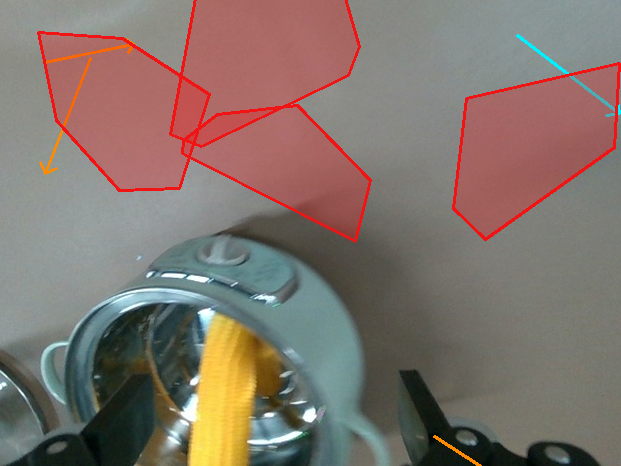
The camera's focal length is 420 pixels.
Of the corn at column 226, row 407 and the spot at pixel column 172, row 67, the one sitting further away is the spot at pixel column 172, row 67.
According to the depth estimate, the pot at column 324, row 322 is 0.335 m from the camera.
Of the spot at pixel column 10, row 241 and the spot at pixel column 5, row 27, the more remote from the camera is the spot at pixel column 10, row 241.
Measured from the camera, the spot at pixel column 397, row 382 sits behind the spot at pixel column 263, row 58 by 0.056 m.
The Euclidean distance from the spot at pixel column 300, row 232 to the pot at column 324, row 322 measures 0.097 m.
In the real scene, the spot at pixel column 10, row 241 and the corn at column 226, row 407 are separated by 0.348 m, point to point.
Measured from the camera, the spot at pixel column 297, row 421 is 0.375 m away.
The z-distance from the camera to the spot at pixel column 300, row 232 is 0.396 m.
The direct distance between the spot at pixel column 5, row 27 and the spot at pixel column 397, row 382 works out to 0.530 m.
